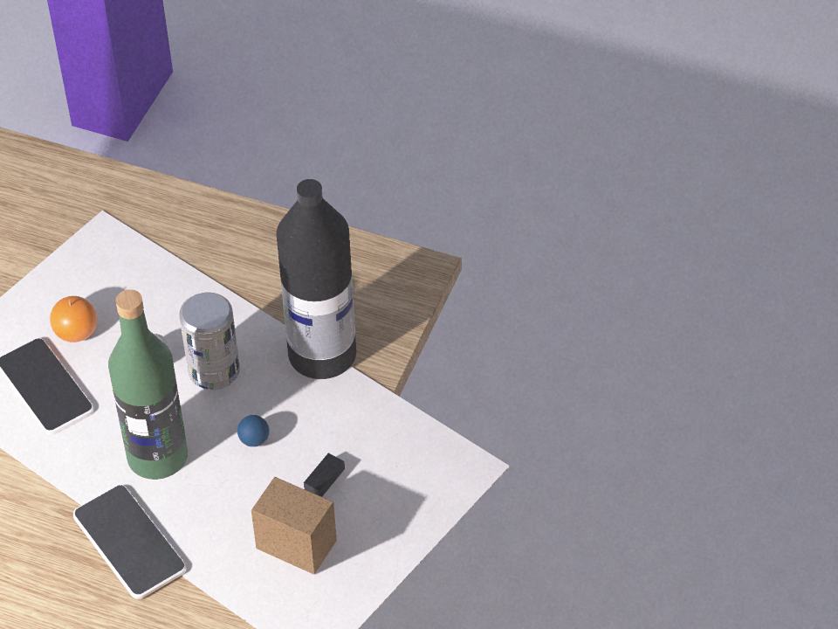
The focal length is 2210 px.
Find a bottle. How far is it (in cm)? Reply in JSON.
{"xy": [146, 395], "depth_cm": 258.5}
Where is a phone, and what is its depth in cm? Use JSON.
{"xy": [45, 386], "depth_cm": 280.0}
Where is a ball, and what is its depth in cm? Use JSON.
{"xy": [253, 431], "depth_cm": 271.6}
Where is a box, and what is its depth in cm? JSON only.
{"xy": [294, 525], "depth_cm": 257.1}
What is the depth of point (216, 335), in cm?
271.6
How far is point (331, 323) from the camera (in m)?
2.730
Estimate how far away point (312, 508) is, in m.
2.586
